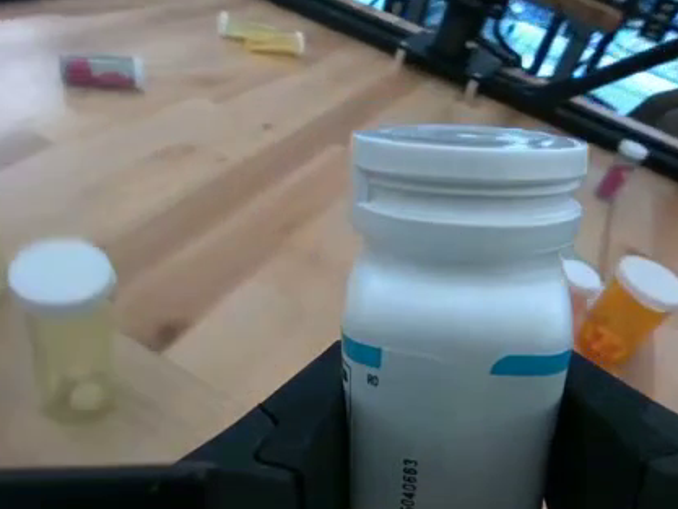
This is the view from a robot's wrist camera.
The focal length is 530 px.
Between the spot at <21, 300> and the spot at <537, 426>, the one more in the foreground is the spot at <537, 426>.
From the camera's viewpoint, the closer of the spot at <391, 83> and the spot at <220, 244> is the spot at <220, 244>.
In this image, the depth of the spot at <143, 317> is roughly twenty-nine centimetres.
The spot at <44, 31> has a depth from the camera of fifty-three centimetres.
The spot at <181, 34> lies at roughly sixty-one centimetres from the camera.
